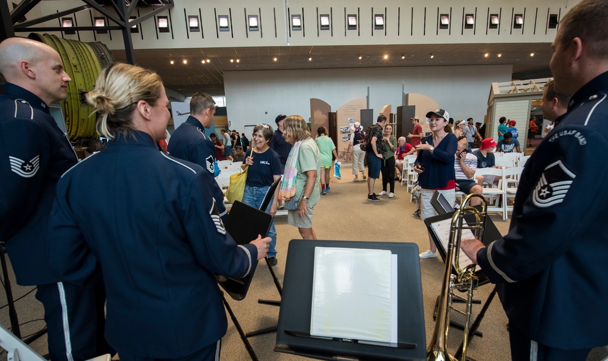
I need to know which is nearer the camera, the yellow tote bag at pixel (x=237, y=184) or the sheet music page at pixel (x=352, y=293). The sheet music page
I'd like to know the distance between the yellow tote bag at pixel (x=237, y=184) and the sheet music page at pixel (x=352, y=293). 1.67 m
